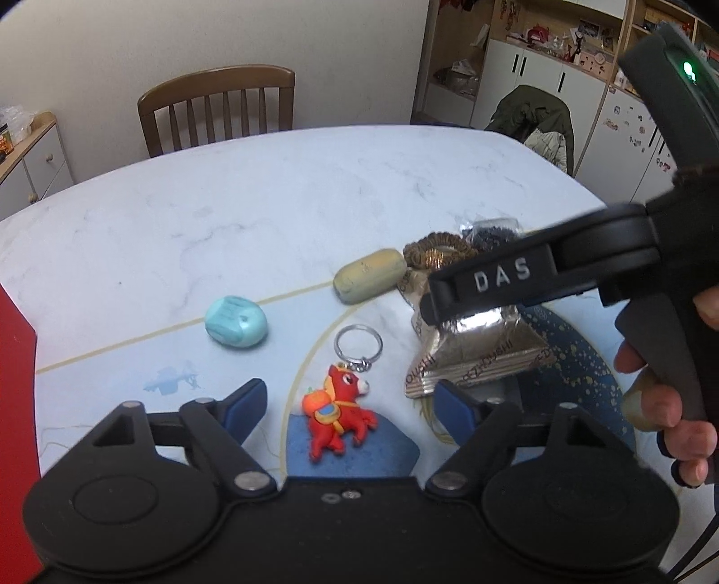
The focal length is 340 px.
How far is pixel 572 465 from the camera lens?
56 millimetres

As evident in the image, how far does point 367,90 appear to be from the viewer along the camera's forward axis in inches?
40.84

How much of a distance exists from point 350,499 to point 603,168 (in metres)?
2.152

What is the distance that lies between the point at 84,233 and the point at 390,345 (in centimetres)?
32.2

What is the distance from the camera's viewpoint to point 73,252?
0.241 m

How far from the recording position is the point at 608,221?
0.078 m

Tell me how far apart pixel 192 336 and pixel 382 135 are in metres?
0.385

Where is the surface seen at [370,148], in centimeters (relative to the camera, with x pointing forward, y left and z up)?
(40.4, -2.3, 20.8)

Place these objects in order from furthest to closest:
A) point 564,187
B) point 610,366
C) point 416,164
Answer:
point 564,187 → point 416,164 → point 610,366

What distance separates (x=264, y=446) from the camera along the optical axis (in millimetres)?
160

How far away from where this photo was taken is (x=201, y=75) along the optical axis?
682 mm

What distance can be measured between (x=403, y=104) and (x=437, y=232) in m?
1.118

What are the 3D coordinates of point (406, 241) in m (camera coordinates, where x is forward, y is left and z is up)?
(0.280, -0.045, 0.056)

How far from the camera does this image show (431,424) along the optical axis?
17.6 cm

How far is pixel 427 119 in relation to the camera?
254.7 centimetres

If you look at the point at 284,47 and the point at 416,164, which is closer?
the point at 416,164

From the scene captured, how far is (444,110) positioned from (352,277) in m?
2.854

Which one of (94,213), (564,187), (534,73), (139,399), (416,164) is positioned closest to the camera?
(139,399)

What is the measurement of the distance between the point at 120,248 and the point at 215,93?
2.455 ft

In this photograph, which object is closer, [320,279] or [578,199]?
[320,279]

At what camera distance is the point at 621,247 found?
76 mm

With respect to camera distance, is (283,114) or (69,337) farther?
(283,114)

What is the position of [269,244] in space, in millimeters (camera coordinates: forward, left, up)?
(262, 67, 50)
